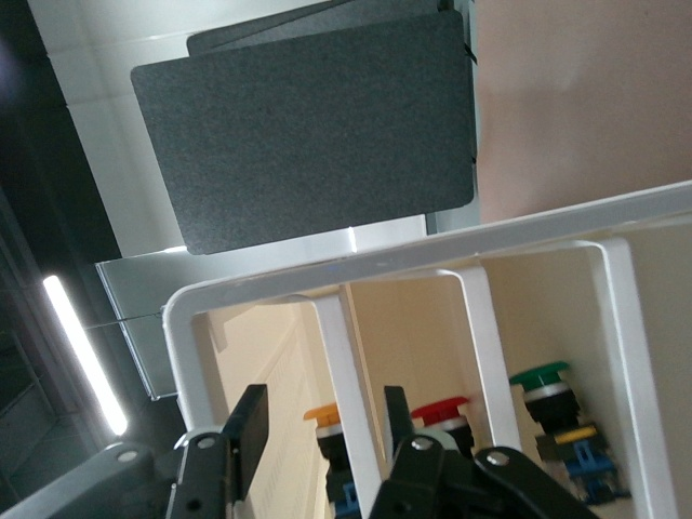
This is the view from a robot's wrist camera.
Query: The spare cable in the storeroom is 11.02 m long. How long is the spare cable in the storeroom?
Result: 11.02 m
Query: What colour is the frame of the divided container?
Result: The frame of the container is white.
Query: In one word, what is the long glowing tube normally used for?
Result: Lighting
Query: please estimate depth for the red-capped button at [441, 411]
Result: 10.1 in
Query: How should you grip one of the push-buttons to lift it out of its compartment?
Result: Close your jaws gently around its body and lift it straight out, keeping clear of the compartment walls.
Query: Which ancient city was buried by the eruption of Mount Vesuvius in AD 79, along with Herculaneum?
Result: Pompeii
